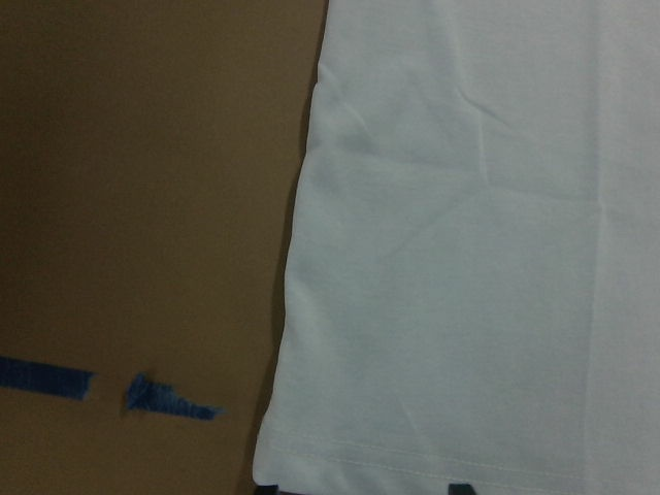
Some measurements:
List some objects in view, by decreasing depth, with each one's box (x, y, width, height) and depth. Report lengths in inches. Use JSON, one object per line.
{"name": "white t-shirt", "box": [254, 0, 406, 495], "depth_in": 8.1}
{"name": "blue tape", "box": [127, 373, 97, 48], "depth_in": 7.0}
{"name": "blue tape", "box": [0, 357, 95, 43], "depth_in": 6.8}

